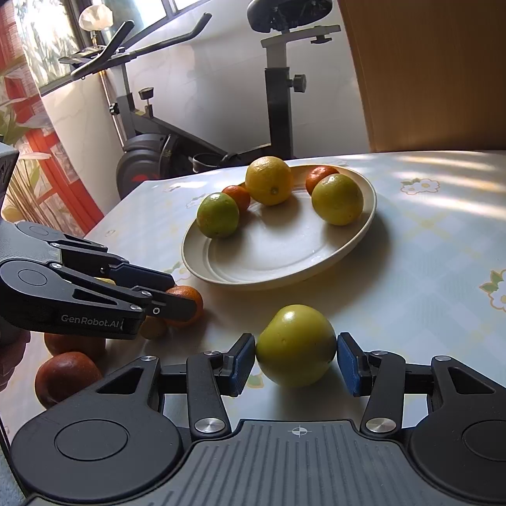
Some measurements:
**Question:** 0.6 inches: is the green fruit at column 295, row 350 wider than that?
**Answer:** Yes.

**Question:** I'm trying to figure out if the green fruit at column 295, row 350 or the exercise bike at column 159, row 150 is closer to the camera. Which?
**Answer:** The green fruit.

